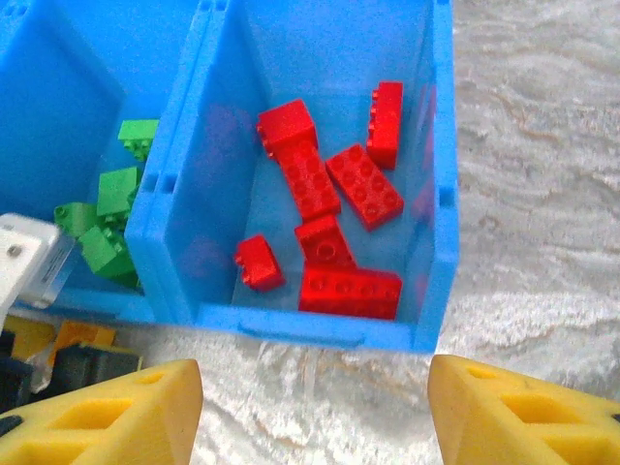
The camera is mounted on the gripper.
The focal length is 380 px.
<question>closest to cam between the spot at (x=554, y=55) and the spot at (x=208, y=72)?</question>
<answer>spot at (x=208, y=72)</answer>
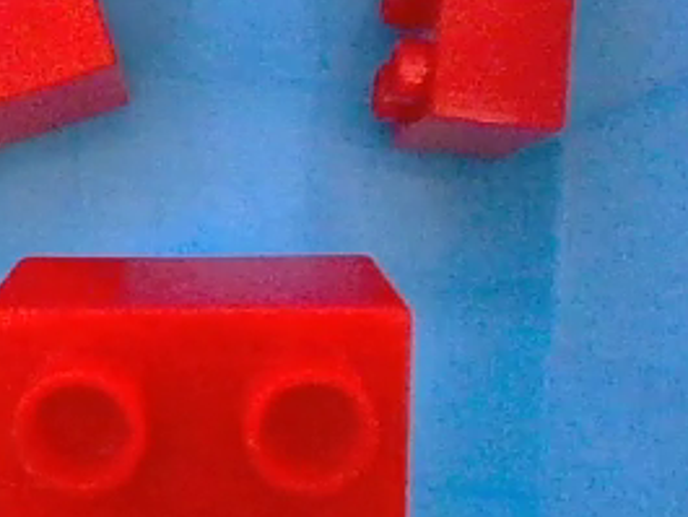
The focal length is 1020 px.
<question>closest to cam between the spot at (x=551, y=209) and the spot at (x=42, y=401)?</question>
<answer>spot at (x=42, y=401)</answer>
